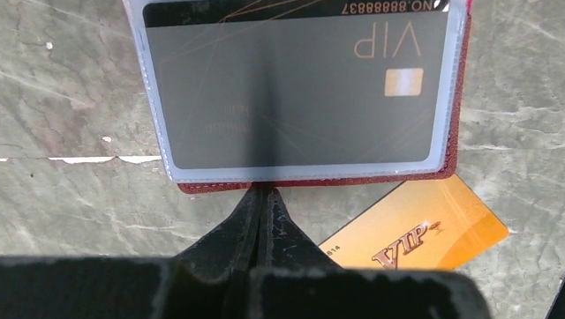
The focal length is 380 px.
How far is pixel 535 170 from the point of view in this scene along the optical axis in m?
0.147

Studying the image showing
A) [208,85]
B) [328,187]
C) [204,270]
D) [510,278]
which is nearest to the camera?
[204,270]

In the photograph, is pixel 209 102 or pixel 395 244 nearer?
pixel 209 102

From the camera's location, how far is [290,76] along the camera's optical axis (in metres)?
0.116

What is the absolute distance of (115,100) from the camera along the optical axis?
0.133m

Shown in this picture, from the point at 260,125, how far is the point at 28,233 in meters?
0.118

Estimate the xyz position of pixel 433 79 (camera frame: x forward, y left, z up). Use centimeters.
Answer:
(11.5, -4.6, 2.4)

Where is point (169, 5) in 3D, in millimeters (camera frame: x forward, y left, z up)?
(108, 32, 44)

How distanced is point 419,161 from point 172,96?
3.29 inches

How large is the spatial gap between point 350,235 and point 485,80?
0.261 feet

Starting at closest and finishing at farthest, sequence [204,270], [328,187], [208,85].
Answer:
[204,270]
[208,85]
[328,187]

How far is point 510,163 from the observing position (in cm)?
14.5

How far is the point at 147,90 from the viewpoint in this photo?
119 millimetres

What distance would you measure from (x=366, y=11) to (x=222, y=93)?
4.9cm

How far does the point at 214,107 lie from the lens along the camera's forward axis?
0.121 metres

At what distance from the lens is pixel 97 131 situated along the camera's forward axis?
13.9 centimetres

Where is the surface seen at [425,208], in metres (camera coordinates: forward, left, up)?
(0.156, -0.058, -0.020)

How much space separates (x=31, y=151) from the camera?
14.3 cm

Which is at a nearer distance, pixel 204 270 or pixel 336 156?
pixel 204 270

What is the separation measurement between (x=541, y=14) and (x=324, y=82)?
7.3 cm

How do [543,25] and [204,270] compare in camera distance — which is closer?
[204,270]

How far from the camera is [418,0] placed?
10.5cm

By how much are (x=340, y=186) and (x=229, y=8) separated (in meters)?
0.079
